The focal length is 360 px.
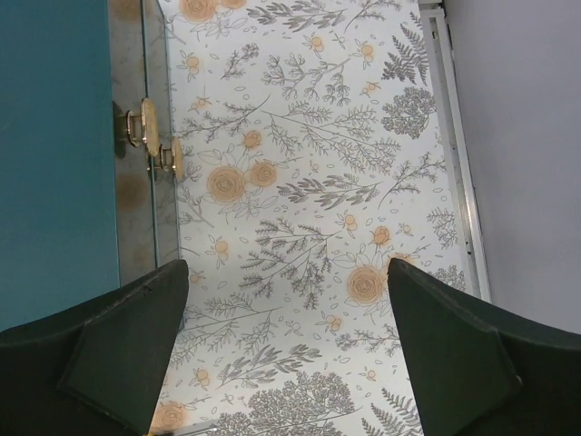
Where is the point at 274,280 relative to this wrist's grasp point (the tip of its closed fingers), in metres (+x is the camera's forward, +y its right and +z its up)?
(0.223, -0.016, -0.041)

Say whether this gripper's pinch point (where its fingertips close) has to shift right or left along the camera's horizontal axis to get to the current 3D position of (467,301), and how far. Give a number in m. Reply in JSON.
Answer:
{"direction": "right", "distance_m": 0.050}

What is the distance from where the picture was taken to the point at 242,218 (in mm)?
374

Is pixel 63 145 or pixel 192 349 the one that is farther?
pixel 192 349

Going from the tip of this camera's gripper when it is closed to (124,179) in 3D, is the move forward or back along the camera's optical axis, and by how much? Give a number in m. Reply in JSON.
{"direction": "forward", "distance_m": 0.079}

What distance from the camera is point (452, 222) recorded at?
392 millimetres

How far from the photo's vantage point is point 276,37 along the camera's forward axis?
1.288 feet

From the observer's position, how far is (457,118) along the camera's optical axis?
1.361 ft

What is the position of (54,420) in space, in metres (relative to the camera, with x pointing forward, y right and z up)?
(0.069, -0.046, -0.039)

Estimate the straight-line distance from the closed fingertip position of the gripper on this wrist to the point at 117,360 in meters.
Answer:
0.075

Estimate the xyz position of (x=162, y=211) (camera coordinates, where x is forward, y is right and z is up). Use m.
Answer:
(0.314, -0.113, 0.010)

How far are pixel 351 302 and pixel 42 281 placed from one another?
27.5cm

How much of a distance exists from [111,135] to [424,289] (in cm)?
19.6

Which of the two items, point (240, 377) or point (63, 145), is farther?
point (240, 377)

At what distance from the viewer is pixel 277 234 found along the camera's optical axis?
37.6cm

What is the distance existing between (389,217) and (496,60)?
19.9cm

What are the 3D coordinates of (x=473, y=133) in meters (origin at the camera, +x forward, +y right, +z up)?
(0.419, 0.216, 0.105)

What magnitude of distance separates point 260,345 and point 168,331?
25.7 cm

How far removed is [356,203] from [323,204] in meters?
0.036

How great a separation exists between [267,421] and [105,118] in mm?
315

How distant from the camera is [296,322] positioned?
1.216 ft

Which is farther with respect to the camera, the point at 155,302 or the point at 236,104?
the point at 236,104

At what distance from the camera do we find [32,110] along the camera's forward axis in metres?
0.211

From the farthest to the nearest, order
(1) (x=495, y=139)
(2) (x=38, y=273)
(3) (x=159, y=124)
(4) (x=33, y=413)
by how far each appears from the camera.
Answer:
(1) (x=495, y=139), (3) (x=159, y=124), (2) (x=38, y=273), (4) (x=33, y=413)

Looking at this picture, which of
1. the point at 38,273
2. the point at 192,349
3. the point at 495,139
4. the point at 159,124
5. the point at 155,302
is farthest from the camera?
the point at 495,139

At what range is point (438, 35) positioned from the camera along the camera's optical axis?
42.2 cm

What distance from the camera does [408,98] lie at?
1.310 feet
